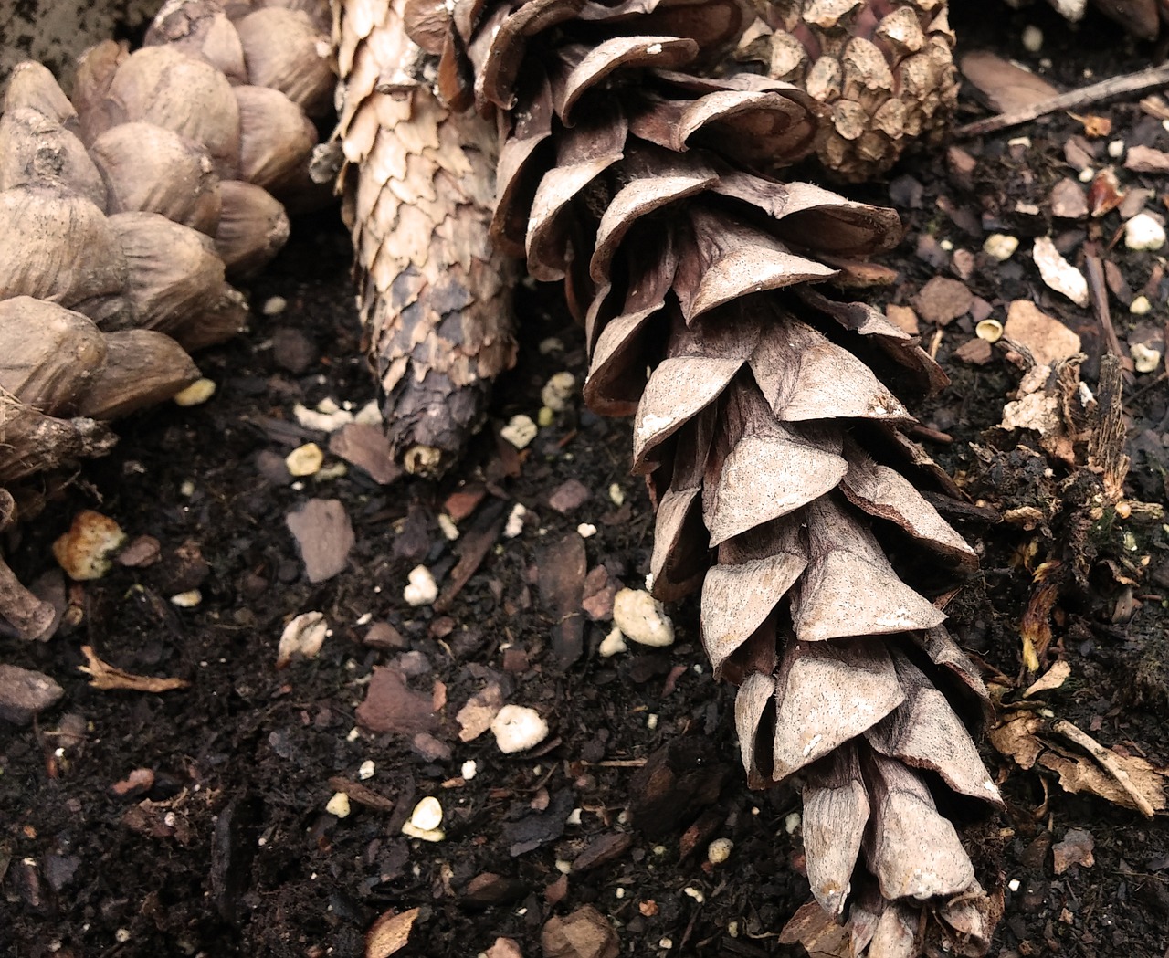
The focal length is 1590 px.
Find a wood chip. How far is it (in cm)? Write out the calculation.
Pixel: (123, 678)
Endpoints: (78, 666), (184, 687)
Size in the image = √((184 − 78)² + (687 − 666)²) = 108 px
True size ≈ 1.6 cm
Depth = focal length × true size / size in the image = 1590 × 1.6 / 108 = 23.6 cm
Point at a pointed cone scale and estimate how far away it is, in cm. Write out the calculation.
Pixel: (834, 826)
Endpoints: (829, 914), (838, 749)
Size in the image = √((838 − 829)² + (914 − 749)²) = 165 px
True size ≈ 1.9 cm
Depth = focal length × true size / size in the image = 1590 × 1.9 / 165 = 18.3 cm
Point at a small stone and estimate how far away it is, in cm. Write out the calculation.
Pixel: (88, 546)
Endpoints: (67, 573), (110, 519)
Size in the image = √((110 − 67)² + (573 − 519)²) = 69 px
True size ≈ 1.1 cm
Depth = focal length × true size / size in the image = 1590 × 1.1 / 69 = 25.3 cm
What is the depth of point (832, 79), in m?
0.24
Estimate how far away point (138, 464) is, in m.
0.25
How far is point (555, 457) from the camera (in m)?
0.25
